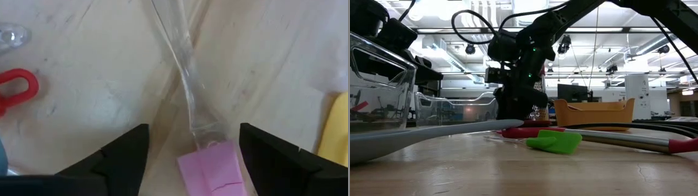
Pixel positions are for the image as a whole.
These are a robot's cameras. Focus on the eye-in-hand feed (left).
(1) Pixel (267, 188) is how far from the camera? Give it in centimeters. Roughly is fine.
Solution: About 8 cm from the camera.
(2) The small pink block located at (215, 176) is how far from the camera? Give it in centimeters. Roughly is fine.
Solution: Its depth is about 11 cm.
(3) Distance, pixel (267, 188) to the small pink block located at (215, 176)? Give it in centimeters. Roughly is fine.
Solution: Just about 4 cm.
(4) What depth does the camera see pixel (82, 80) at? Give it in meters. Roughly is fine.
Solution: Somewhere near 0.11 m.
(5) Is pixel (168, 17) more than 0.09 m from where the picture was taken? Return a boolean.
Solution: true
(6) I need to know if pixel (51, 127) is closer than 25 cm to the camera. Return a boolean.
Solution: true
